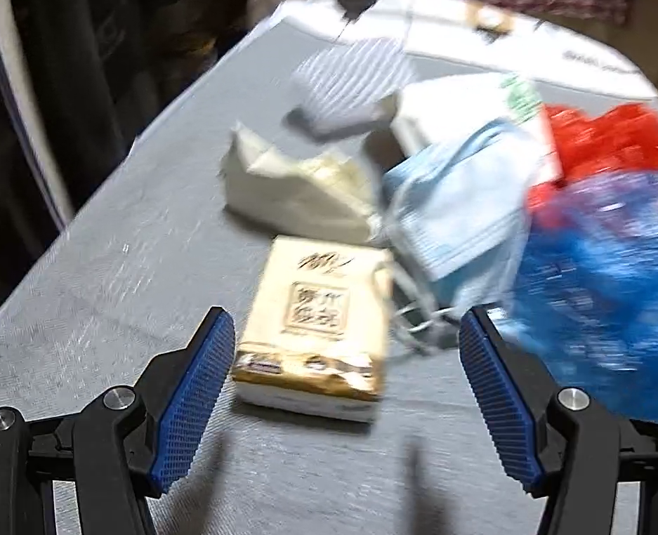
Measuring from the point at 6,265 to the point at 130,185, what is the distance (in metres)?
0.174

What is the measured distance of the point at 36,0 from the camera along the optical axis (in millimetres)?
165

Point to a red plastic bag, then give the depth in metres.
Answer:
(609,147), 0.181 metres

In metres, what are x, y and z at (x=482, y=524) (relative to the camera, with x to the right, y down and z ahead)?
(0.055, 0.099, 0.134)

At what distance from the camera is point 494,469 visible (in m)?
0.149

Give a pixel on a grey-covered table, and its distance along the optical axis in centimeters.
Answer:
(321, 512), 13.9 centimeters

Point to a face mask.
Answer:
(461, 210)

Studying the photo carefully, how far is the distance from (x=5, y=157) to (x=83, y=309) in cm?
15.7

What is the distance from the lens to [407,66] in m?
0.282

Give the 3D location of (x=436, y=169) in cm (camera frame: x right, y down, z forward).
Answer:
(4.8, -4.3, 18.6)

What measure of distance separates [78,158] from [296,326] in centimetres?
20.3

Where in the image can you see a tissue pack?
[321, 322]

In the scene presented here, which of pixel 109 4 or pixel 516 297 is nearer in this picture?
pixel 516 297

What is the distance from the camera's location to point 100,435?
0.068 metres

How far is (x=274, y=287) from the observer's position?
17.4 cm

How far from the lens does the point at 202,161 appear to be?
0.252 m

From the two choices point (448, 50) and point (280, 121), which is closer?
point (280, 121)

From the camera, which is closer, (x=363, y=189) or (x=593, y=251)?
(x=593, y=251)

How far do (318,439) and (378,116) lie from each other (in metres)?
0.216

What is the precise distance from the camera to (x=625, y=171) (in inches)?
6.40

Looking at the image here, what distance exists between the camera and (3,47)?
5.87 inches

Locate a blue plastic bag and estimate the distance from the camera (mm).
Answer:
(626, 287), 145 mm
